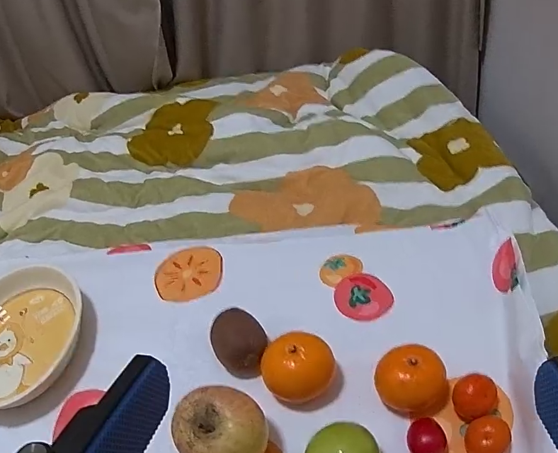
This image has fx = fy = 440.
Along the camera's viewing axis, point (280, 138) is 95 cm out.
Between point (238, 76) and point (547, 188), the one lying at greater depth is point (238, 76).
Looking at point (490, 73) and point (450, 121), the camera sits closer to point (450, 121).
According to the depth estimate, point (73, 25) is 124 cm from the camera.
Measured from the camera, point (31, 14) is 117 cm away.
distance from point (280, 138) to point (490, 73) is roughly 80 cm
